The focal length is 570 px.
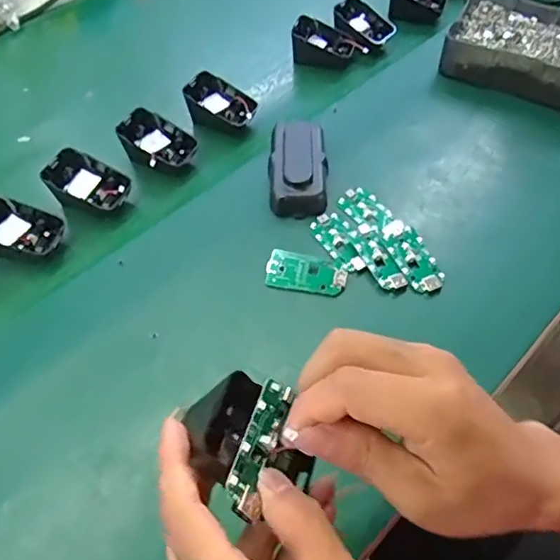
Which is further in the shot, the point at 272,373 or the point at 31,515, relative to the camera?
the point at 272,373

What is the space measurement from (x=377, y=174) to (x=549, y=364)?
30.81 inches

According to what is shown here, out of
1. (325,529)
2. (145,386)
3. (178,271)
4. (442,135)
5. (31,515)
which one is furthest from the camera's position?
(442,135)

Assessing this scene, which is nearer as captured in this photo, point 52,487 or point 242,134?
point 52,487

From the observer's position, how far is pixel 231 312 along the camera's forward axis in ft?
1.455

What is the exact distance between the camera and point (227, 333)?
43.4 centimetres

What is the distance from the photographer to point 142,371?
1.391 ft

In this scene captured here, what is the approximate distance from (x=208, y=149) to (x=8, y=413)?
0.306 m

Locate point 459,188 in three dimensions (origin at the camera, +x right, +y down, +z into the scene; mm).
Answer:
(168, -85, 521)

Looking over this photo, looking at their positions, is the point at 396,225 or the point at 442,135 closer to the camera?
the point at 396,225

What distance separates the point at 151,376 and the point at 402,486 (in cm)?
23.3

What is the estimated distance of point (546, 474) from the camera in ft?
0.840

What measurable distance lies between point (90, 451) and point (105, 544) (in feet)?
0.205

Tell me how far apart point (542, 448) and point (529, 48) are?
19.67 inches

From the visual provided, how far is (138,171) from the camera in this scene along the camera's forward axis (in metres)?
0.552

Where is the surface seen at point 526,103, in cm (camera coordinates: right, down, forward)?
(26.5, -19.0, 59.6)

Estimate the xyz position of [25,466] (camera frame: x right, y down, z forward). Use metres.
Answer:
(-0.166, 0.122, 0.380)

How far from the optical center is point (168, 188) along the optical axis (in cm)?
54.3

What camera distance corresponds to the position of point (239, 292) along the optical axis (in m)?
0.455

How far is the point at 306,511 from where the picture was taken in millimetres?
240

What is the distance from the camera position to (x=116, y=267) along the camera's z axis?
1.551 feet

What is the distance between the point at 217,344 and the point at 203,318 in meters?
0.026

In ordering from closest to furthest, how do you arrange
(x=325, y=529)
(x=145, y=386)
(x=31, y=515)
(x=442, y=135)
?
1. (x=325, y=529)
2. (x=31, y=515)
3. (x=145, y=386)
4. (x=442, y=135)
